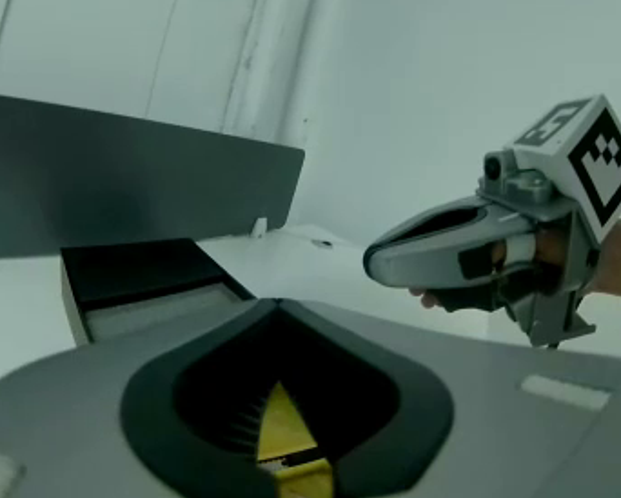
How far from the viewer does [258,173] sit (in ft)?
2.024

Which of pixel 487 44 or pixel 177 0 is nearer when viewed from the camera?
pixel 177 0

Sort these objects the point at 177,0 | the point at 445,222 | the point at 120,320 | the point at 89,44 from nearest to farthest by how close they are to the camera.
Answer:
the point at 445,222 → the point at 120,320 → the point at 89,44 → the point at 177,0

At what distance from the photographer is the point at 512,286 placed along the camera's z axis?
0.605 ft

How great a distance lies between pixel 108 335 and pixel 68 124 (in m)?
0.286

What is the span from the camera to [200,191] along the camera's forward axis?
0.510 metres

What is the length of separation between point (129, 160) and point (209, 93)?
0.290 meters

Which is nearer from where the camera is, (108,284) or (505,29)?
(108,284)

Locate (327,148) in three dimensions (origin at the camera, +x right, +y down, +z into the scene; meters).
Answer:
(0.062, -0.328, 0.862)

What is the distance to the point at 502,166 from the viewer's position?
183 millimetres

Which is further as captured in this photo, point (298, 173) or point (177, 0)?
point (298, 173)

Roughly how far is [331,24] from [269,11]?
0.885 feet

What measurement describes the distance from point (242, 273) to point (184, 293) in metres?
0.208

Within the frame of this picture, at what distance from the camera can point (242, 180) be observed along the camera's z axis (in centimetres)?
58.5

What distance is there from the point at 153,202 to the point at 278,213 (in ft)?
1.219

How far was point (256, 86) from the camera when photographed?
52.8 centimetres

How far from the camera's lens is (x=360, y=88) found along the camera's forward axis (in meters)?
0.760

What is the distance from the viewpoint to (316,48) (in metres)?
0.649

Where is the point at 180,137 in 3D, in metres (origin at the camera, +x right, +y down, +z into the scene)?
(-0.227, -0.186, 0.413)

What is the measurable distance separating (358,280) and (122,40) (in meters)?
0.726

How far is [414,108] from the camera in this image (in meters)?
0.710

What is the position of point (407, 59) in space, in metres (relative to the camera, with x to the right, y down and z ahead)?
(0.313, -0.544, 0.672)

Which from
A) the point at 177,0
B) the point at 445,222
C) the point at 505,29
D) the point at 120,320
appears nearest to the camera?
the point at 445,222
